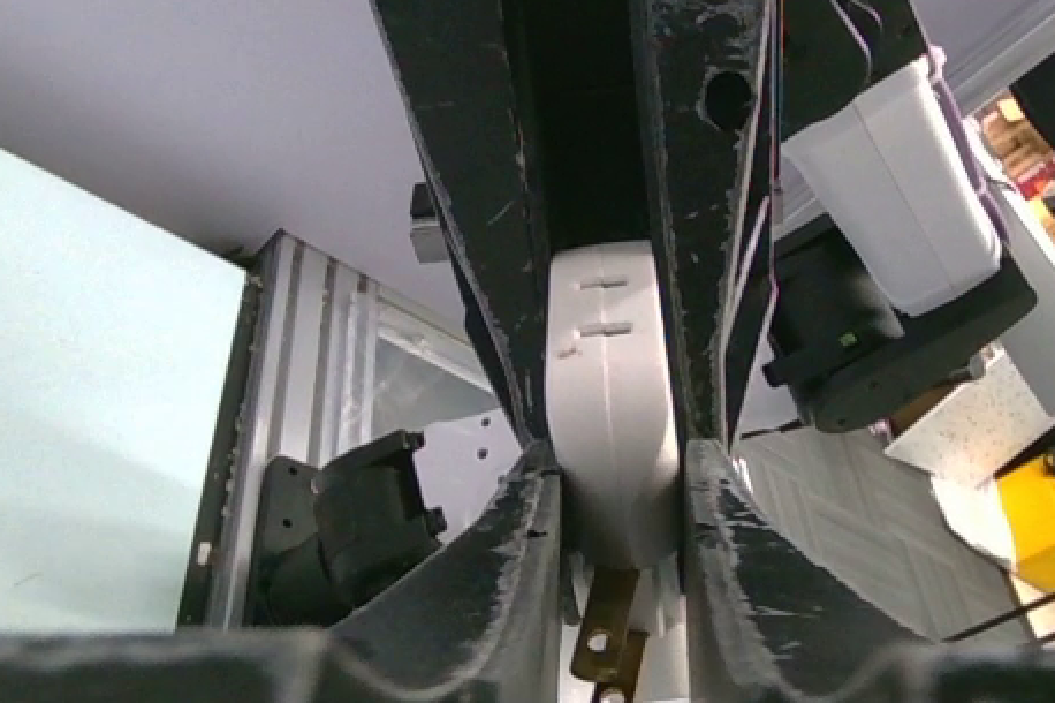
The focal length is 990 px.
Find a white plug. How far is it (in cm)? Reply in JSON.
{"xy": [613, 381], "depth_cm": 13.2}
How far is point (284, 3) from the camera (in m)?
0.651
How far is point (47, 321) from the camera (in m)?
0.591
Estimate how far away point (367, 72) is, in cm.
69.7
